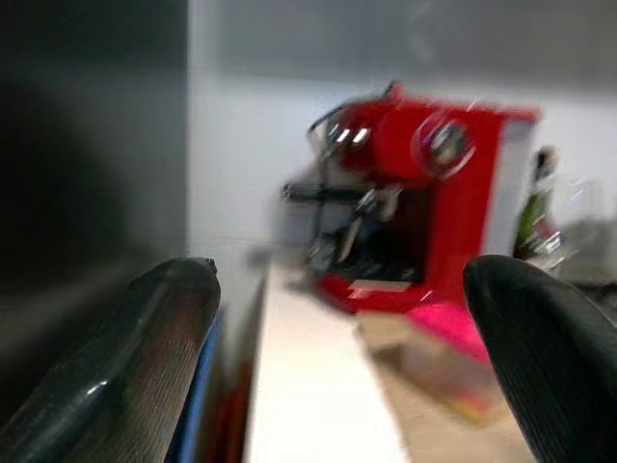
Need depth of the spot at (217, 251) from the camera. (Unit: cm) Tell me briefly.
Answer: Estimated at 71 centimeters.
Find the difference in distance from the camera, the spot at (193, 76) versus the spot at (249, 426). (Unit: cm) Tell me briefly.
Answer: About 34 centimeters further away.
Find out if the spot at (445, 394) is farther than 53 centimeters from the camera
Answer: no
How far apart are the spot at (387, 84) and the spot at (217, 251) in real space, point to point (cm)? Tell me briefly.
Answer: Approximately 42 centimeters.
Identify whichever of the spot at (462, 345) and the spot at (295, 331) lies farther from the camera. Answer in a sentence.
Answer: It would be the spot at (295, 331).
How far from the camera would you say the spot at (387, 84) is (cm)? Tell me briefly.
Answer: Somewhere near 68 centimeters.
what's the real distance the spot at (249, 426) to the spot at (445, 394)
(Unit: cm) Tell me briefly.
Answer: Roughly 17 centimeters in a straight line.
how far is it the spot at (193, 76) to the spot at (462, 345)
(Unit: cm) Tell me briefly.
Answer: Straight line: 58 centimeters.
